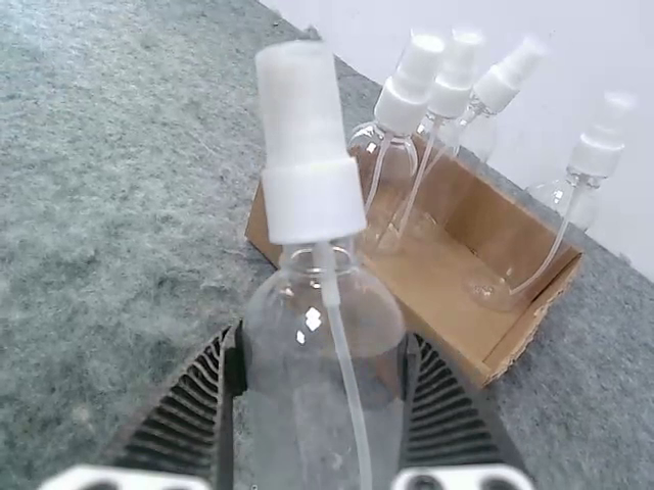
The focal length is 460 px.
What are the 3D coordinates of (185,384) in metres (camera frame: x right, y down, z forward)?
(-0.034, 0.031, 0.104)

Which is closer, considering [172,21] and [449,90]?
[449,90]

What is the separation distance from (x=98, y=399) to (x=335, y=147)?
6.39 inches

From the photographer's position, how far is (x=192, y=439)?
89mm

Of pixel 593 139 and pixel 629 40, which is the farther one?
pixel 629 40

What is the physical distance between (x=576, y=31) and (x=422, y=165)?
21.4cm

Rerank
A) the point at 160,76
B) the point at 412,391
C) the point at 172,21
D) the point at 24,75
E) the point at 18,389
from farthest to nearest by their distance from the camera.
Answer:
the point at 172,21, the point at 160,76, the point at 24,75, the point at 18,389, the point at 412,391

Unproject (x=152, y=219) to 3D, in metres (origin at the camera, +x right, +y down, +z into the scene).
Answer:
(-0.110, -0.015, 0.275)

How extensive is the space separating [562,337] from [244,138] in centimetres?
27.7

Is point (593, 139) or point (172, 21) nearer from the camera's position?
point (593, 139)

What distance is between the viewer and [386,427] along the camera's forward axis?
4.78 inches

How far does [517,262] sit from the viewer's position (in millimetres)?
329

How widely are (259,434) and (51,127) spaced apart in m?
0.27

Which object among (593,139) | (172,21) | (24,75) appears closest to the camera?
(593,139)

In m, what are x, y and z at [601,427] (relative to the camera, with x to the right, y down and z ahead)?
(0.158, 0.109, 0.276)

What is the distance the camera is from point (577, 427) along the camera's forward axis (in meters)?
0.27

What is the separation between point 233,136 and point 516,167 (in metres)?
0.27

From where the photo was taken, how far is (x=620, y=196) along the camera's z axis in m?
0.41

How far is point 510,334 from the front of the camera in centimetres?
28.4

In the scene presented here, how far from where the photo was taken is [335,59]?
1.724 feet

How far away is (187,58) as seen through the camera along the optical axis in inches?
16.48

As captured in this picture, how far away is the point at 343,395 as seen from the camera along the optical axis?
118 mm

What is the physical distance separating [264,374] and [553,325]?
0.27m
